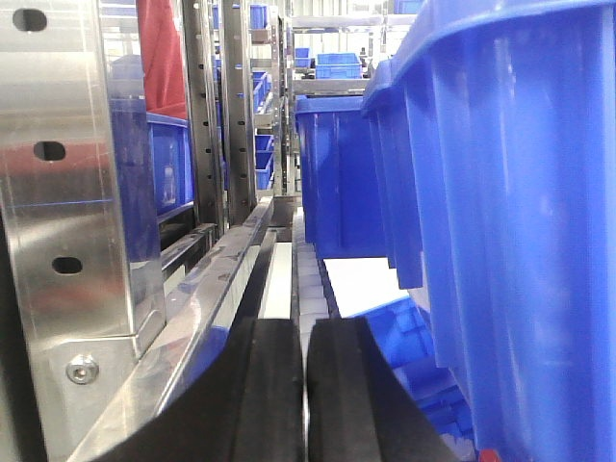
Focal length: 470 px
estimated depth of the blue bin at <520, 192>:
161 mm
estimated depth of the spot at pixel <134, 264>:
228 mm
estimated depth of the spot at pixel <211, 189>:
850 mm
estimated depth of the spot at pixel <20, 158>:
200 mm
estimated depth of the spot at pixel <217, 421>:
74 mm
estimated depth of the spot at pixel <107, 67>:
200 mm
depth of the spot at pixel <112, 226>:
213 mm
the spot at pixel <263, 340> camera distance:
97 mm
